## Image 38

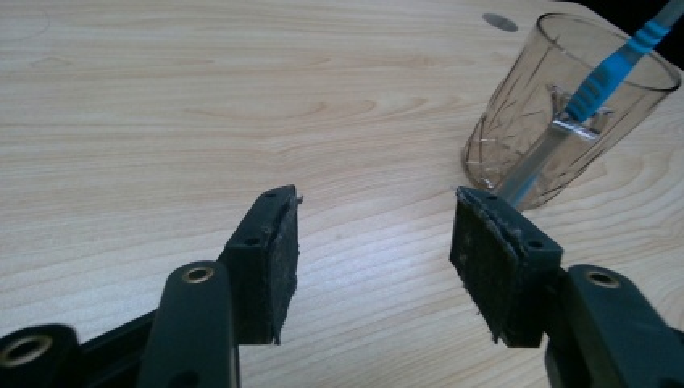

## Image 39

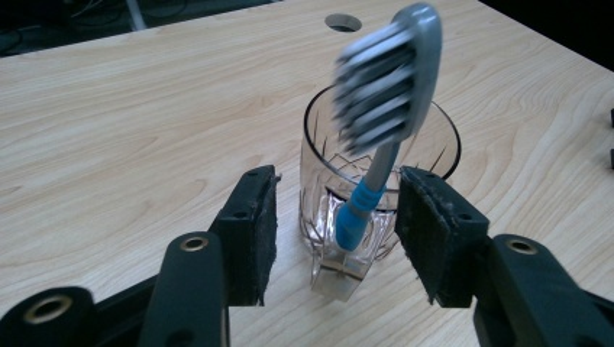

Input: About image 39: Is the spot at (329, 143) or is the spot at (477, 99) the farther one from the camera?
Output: Of the spot at (329, 143) and the spot at (477, 99), the more distant from the viewpoint is the spot at (477, 99).
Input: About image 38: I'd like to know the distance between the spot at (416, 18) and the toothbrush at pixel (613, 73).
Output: The 3D distance between the spot at (416, 18) and the toothbrush at pixel (613, 73) comes to 31.1 cm.
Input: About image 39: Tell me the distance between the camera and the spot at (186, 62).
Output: The spot at (186, 62) is at a depth of 33.4 cm.
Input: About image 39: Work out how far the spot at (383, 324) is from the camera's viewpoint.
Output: From where the picture was taken, the spot at (383, 324) is about 19.4 cm away.
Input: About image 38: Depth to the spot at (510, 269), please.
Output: The distance between the camera and the spot at (510, 269) comes out to 7.4 cm.
